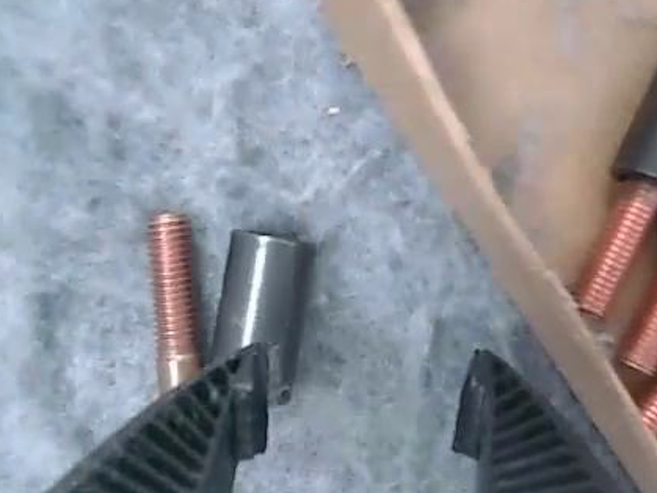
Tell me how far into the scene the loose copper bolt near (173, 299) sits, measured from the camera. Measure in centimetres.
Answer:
14.7cm
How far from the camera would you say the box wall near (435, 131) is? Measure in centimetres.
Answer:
13.6cm
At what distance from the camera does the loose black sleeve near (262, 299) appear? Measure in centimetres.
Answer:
14.6cm
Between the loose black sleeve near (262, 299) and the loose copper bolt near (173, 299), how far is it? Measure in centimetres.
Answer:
1.9cm
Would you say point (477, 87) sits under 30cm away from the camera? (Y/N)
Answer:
Y
